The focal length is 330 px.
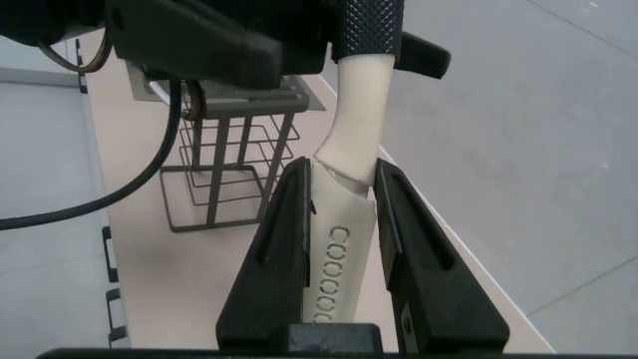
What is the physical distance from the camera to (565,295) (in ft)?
1.75

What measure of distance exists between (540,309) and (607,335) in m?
0.09

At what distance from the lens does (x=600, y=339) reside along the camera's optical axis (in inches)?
19.76

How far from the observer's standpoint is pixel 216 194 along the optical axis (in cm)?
42.4

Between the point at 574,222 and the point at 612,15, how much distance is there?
310mm

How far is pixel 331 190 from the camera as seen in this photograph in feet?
0.37

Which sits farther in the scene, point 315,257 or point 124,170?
point 124,170

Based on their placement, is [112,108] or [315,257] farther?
[112,108]

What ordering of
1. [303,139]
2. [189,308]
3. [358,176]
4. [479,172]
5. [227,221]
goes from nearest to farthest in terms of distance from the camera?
[358,176] → [189,308] → [227,221] → [479,172] → [303,139]

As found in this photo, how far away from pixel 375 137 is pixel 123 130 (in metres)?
0.58

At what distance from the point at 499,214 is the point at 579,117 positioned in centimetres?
20.6

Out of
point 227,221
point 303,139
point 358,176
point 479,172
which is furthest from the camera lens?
point 303,139

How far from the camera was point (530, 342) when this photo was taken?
572mm

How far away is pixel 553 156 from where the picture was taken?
52.9 cm

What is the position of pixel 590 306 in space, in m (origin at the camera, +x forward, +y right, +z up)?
(0.507, 0.434, -0.204)

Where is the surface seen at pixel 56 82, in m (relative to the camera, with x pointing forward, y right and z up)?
(1.676, -1.355, 0.498)

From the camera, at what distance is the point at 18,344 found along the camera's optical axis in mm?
906

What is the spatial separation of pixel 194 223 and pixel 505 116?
562 mm

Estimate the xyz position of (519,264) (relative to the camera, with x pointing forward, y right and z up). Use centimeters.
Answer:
(58.3, 36.9, -15.8)

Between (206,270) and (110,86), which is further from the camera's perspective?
(110,86)

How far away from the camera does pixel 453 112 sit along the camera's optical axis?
66.0 centimetres

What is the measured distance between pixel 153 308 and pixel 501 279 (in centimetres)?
59.2

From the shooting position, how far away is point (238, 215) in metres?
0.53
